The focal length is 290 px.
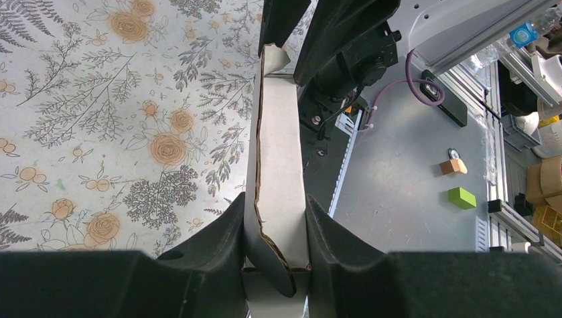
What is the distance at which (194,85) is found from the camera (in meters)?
0.39

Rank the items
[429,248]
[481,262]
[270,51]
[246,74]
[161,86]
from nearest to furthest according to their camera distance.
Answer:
[481,262] → [270,51] → [161,86] → [246,74] → [429,248]

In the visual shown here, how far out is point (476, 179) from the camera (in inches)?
25.57

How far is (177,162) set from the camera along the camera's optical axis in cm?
33.9

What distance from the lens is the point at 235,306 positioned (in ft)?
0.27

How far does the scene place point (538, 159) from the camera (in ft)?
9.87

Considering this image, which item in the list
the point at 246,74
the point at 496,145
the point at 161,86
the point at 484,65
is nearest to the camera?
the point at 161,86

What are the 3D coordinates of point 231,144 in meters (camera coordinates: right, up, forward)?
(-0.066, 0.019, 0.382)

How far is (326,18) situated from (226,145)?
24.6cm

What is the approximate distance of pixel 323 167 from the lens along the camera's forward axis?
1.442ft

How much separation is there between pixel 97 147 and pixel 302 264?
0.950ft

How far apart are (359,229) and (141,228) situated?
29.8cm

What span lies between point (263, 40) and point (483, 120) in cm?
81.5

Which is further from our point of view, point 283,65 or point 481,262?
point 283,65

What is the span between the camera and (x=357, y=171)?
47.3 centimetres

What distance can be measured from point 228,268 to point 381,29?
0.38 meters

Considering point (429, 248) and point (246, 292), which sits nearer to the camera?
point (246, 292)

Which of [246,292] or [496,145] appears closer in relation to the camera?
[246,292]

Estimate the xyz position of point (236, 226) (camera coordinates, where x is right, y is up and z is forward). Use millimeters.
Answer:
(-15, -23, 98)

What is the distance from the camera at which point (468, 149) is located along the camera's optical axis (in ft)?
2.22

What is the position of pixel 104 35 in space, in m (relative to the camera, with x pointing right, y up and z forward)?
(-0.215, 0.151, 0.350)

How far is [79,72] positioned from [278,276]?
1.127 ft

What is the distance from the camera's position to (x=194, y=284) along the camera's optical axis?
0.159 feet
